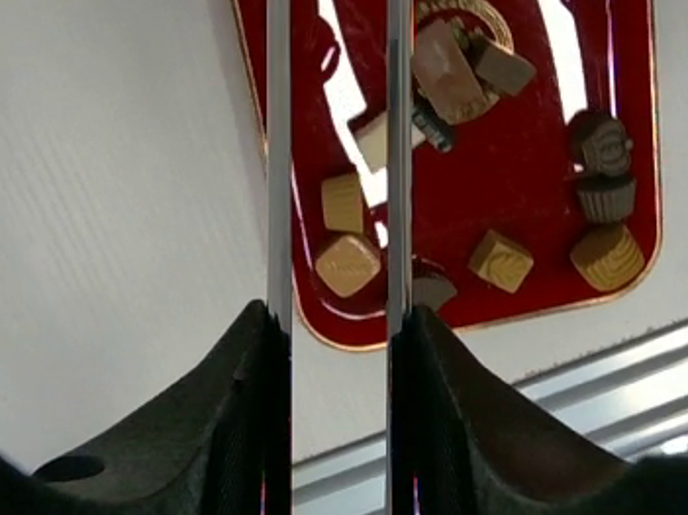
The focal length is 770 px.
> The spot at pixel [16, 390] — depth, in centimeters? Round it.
36
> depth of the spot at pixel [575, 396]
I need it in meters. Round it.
0.39
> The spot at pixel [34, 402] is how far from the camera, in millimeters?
363
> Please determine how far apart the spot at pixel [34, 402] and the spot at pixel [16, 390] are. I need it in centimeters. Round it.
1
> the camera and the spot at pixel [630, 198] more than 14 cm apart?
Yes.
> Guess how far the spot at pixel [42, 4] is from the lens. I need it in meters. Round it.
0.30
